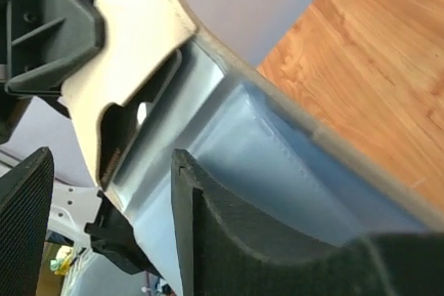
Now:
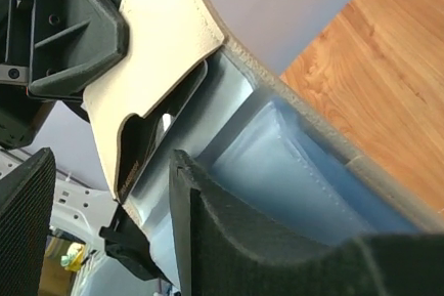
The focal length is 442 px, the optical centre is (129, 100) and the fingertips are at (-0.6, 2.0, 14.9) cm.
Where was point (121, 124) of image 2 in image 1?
[101, 114]
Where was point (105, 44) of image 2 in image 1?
[83, 39]
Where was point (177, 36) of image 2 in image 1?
[151, 28]
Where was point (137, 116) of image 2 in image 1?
[116, 105]
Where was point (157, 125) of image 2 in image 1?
[136, 113]
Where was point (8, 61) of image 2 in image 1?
out of view
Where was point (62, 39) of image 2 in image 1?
[39, 35]
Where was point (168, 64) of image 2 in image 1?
[143, 54]
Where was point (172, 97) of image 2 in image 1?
[149, 86]
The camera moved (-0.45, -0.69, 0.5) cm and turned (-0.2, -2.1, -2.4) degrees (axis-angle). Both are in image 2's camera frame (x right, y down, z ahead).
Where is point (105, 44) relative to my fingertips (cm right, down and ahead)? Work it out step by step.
Match in image 1: (83, 39)
Lens distortion: small
With the camera's turn undone = (83, 39) rotated by (0.2, 2.1, 2.4) degrees = (102, 36)
Shift in y = 36 - 44 = -8 px, too small to triangulate
Estimated depth ≈ 17.6 cm
Right of the camera = (x - centre x) · depth / focal length = (105 - 129) · 17.6 / 442 = -1.0 cm
Down from the camera = (y - centre y) · depth / focal length = (44 - 100) · 17.6 / 442 = -2.2 cm
From the fingertips = (right, down, depth) - fingertips = (-1.0, -2.2, 17.6) - (-0.6, 2.0, 14.9) = (-0.4, -4.2, 2.7) cm
If I closed now, would that point be between the fingertips? no
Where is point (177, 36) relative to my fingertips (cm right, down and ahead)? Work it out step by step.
Match in image 1: (151, 28)
Lens distortion: small
With the camera's turn undone = (151, 28) rotated by (0.2, 2.1, 2.4) degrees = (170, 28)
Shift in y = 28 - 36 = -8 px, too small to triangulate
Estimated depth ≈ 13.5 cm
Right of the camera = (x - centre x) · depth / focal length = (177 - 129) · 13.5 / 442 = 1.5 cm
Down from the camera = (y - centre y) · depth / focal length = (36 - 100) · 13.5 / 442 = -2.0 cm
From the fingertips = (right, down, depth) - fingertips = (1.5, -2.0, 13.5) - (-0.6, 2.0, 14.9) = (2.1, -4.0, -1.4) cm
If I closed now, would that point be between the fingertips? no
